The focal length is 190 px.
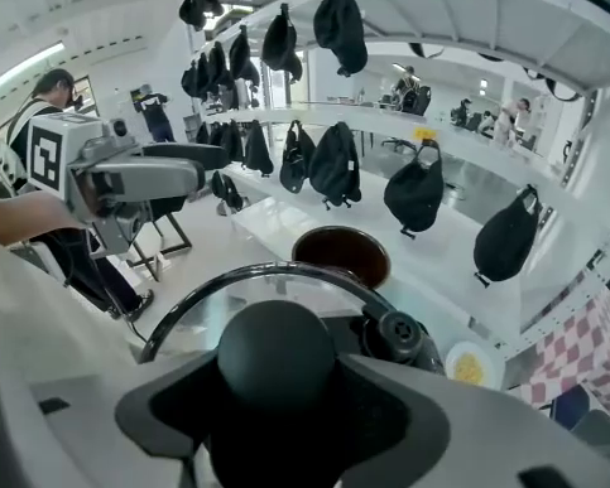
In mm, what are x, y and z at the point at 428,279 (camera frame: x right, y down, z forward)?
(399, 106, 559)

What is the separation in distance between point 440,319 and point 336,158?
1.811ft

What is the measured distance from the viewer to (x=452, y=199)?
1826mm

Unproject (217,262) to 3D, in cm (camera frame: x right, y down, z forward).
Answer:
(-69.8, 14.6, 142.0)

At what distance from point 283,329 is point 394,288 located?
0.49m

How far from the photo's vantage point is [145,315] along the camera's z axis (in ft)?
3.24

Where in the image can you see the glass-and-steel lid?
[195, 308]

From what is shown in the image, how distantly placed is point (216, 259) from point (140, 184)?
1.48m

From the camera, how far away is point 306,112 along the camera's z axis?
2.008ft

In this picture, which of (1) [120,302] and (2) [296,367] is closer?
(2) [296,367]

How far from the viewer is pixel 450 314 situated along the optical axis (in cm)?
43.9

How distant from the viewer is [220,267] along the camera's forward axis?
1.38 metres

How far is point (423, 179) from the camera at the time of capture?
44.4cm

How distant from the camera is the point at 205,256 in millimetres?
1468

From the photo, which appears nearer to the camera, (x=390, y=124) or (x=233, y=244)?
(x=390, y=124)

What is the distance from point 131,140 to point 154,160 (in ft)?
0.34

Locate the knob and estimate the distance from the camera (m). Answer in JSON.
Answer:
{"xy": [275, 353], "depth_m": 0.089}

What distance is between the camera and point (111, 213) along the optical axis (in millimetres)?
133

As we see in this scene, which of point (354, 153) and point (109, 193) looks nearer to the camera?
point (109, 193)
